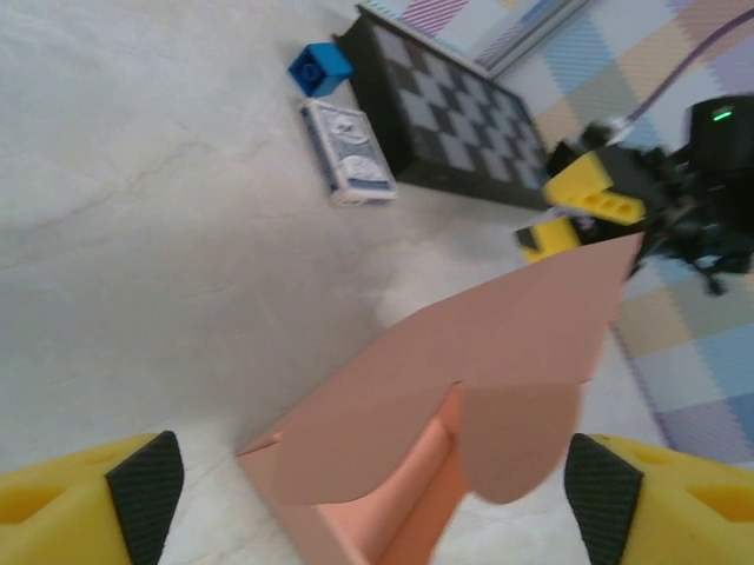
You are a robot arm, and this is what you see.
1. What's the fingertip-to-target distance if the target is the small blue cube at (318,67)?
0.373 metres.
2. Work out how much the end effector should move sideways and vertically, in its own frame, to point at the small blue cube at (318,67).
Left: 0.044 metres / up: 0.066 metres.
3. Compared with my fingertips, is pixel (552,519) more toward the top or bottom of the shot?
Bottom.
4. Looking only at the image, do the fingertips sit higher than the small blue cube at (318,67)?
No.
